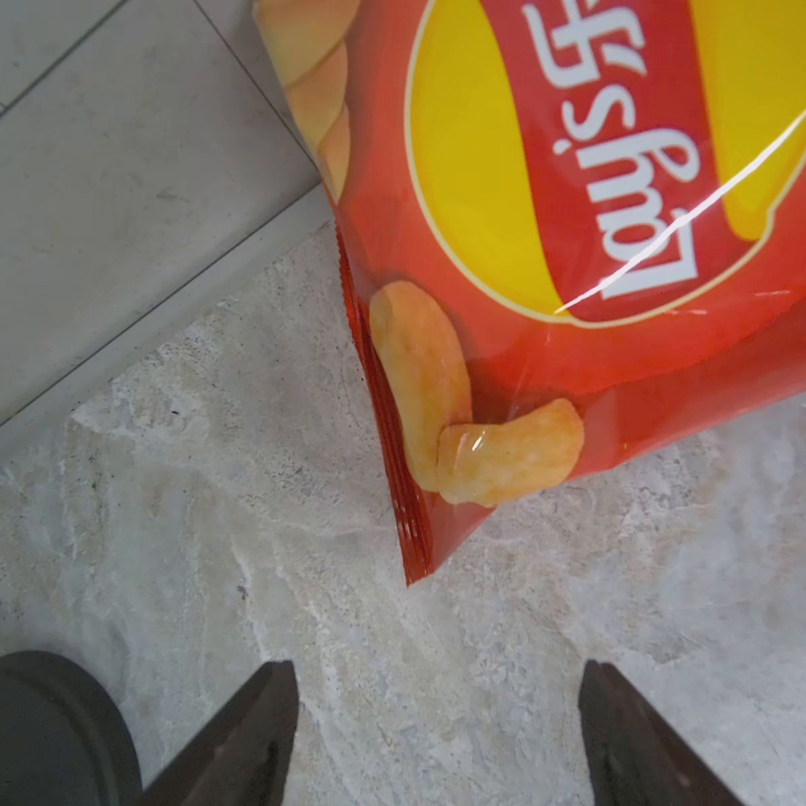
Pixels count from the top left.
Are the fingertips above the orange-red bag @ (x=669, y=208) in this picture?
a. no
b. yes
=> a
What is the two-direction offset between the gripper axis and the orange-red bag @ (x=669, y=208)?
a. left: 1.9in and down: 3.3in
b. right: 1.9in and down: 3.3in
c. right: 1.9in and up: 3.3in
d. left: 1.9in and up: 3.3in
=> c
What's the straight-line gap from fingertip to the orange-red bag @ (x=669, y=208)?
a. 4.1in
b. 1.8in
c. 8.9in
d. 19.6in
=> a
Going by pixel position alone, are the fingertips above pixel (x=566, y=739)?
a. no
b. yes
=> b
